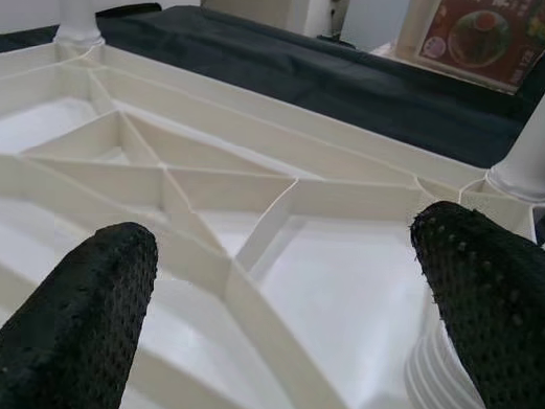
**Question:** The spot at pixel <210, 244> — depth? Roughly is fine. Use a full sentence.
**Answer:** Relative to the camera, the spot at pixel <210, 244> sits at a depth of 25 cm.

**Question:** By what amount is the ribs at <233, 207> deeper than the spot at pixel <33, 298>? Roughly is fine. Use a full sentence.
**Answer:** From the camera, the ribs at <233, 207> is more distant than the spot at pixel <33, 298> by 24 cm.

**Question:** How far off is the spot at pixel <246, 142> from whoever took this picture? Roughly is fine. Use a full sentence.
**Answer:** In this image, the depth of the spot at pixel <246, 142> is roughly 40 cm.

